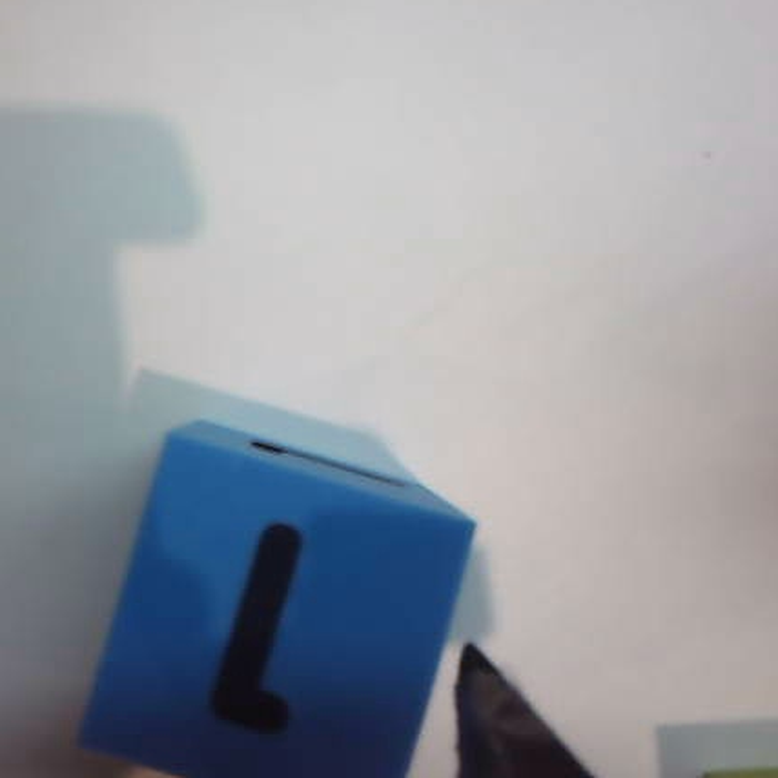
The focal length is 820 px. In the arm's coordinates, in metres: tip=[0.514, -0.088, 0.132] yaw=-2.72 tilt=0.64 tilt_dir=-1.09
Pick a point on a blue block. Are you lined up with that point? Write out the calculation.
Blue block: at (281, 624)
Going straight down, the gripper lands at: (220, 619)
Offset right in the picture ~ 0.010 m
Offset up in the picture ~ 0.000 m
Picture right, in the arm's axes = (cos(yaw), sin(yaw)) = (cos(-2.72), sin(-2.72)) = (-0.912, -0.409)
Picture up, in the arm's axes = (-sin(yaw), cos(yaw)) = (0.409, -0.912)
Move = offset right * picture right + offset up * picture up = 0.010 * (-0.912, -0.409) + 0.000 * (0.409, -0.912) = (-0.009, -0.004) m
New position = tip + move = (0.514, -0.088) + (-0.009, -0.004) = (0.505, -0.092) m
Length of the move = sqrt((-0.009)**2 + (-0.004)**2) = 0.010 m
Lined up (within 0.02 m)? 0.010 < 0.02, so yes
